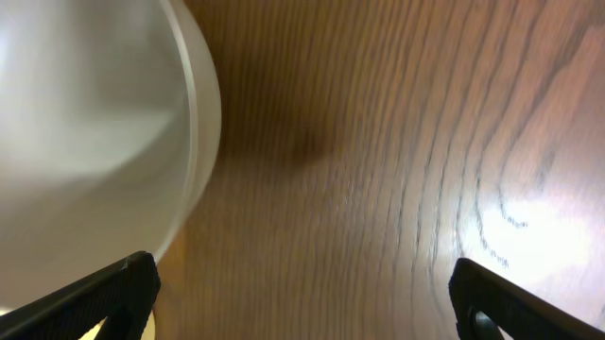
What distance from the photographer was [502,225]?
0.518ft

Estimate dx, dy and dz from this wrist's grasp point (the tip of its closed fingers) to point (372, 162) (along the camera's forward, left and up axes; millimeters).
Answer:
(65, -38, 38)

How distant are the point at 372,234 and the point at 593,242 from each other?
0.11m

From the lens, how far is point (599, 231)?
15.2cm

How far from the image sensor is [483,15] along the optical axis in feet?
0.45

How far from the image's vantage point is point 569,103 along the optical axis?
141mm

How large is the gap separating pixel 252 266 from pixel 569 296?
0.17 m

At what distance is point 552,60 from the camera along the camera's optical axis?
139 millimetres

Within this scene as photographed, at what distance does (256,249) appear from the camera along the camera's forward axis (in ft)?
0.59

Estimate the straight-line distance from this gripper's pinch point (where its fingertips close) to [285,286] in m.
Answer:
0.10

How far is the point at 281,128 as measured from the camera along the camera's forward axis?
16.2 cm

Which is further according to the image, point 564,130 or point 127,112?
point 127,112

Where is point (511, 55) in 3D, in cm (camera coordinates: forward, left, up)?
(14.0, -9.8, 5.2)

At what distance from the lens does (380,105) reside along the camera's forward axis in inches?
6.02

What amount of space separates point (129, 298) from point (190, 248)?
4.21 inches

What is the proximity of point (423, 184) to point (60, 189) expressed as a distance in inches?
7.97

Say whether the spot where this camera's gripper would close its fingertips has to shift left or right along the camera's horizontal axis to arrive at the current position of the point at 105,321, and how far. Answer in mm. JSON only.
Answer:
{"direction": "left", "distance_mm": 52}

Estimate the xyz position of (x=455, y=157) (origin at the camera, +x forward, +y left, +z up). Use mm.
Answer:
(154, -78, 6)

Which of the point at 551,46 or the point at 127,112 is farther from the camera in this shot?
the point at 127,112

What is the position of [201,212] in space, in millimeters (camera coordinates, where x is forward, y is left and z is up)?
(180, 57, -26)

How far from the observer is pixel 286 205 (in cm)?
17.1

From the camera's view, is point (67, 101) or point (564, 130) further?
point (67, 101)

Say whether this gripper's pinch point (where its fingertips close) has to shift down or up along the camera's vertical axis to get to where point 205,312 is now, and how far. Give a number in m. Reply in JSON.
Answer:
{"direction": "down", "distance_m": 0.057}

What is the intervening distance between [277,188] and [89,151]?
0.11 metres

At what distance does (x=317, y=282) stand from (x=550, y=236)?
0.411ft
